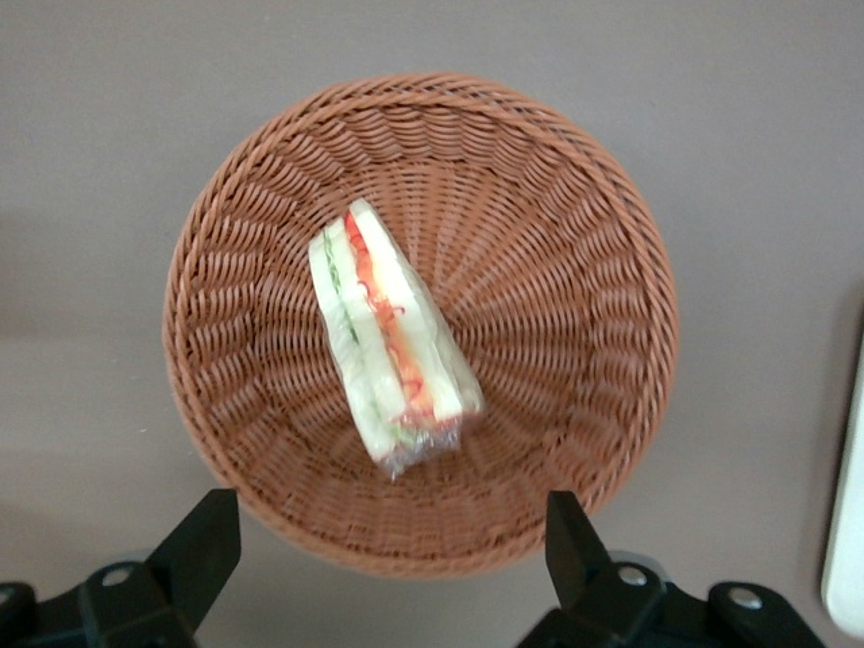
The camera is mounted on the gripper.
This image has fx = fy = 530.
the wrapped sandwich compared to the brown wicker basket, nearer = The wrapped sandwich
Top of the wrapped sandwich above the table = 13.1 centimetres
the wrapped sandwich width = 5.4 centimetres
